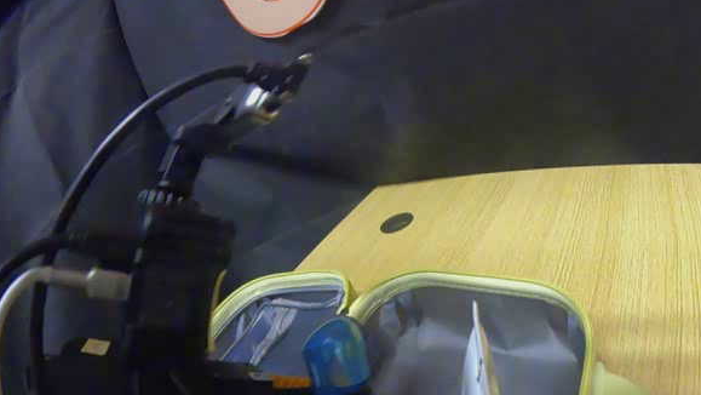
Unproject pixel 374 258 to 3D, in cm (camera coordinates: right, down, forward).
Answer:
(3.3, 9.5, 52.9)

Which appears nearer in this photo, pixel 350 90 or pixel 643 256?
pixel 643 256

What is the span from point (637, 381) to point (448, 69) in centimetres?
43.9

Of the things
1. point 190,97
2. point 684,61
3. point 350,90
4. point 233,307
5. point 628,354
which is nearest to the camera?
point 628,354

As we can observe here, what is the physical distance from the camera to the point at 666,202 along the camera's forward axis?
0.340 m

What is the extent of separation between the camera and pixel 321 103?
0.602 metres

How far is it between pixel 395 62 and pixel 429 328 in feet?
1.241

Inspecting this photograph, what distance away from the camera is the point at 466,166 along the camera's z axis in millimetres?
567

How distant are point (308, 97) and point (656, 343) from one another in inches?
23.15

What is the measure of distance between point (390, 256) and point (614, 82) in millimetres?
377

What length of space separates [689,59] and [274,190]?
0.748m

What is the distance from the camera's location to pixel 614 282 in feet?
0.941

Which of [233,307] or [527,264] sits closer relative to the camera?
[527,264]

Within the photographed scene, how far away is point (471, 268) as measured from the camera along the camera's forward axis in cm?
41.0

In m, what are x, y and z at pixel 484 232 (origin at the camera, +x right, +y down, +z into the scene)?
(0.166, 0.047, 0.457)

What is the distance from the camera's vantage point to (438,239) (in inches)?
19.41

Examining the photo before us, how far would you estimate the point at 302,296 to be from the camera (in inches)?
17.49

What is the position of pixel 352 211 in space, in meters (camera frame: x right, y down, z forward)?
(0.004, 0.028, 0.699)

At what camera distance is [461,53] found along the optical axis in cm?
43.5

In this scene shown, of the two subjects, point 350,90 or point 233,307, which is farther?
point 350,90

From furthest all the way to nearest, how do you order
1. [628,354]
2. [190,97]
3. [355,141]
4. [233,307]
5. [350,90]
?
1. [190,97]
2. [355,141]
3. [350,90]
4. [233,307]
5. [628,354]

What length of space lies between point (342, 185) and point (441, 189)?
196 mm

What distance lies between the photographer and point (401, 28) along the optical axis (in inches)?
17.73
